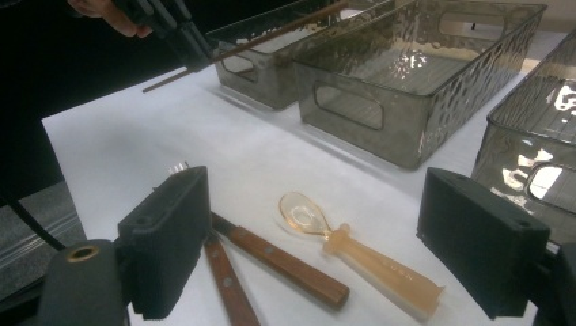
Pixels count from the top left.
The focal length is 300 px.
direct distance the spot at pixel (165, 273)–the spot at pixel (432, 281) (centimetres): 18.0
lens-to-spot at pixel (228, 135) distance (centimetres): 35.5
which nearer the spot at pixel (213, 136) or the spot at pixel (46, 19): spot at pixel (213, 136)
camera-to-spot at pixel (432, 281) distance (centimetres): 19.0
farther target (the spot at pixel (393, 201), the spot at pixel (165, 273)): spot at pixel (393, 201)
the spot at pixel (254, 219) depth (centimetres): 25.0
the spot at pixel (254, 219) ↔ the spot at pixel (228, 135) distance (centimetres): 13.9
